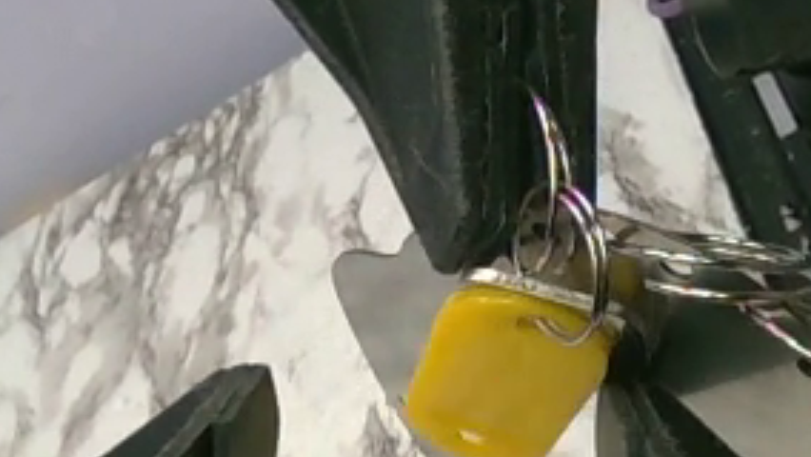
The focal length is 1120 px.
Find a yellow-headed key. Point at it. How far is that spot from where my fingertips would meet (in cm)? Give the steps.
Where the fingertips would meet: at (435, 401), depth ≈ 14.9 cm
Yellow-headed key: at (501, 369), depth ≈ 13.3 cm
Ahead = object depth - fingertip depth = 13.3 - 14.9 = -1.6 cm
Right of the fingertips ≈ 0.8 cm
Down from the fingertips ≈ -0.6 cm
Total distance = √(ahead² + right² + down²) = √((-1.6)² + 0.8² + (-0.6)²) = 1.9 cm
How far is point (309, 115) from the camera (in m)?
0.73
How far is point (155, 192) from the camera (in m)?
0.78
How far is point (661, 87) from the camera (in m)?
0.58
